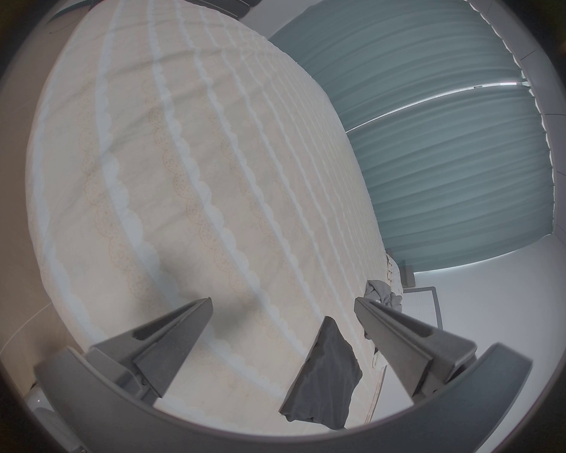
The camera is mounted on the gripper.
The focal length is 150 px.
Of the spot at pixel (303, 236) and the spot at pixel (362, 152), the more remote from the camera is the spot at pixel (362, 152).
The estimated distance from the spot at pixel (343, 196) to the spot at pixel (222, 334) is twenty-one inches.
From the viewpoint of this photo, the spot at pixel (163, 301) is four inches away.
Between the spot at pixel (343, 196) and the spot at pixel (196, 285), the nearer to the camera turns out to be the spot at pixel (196, 285).
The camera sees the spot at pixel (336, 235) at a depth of sixteen inches.
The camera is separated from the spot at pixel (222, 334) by five inches.
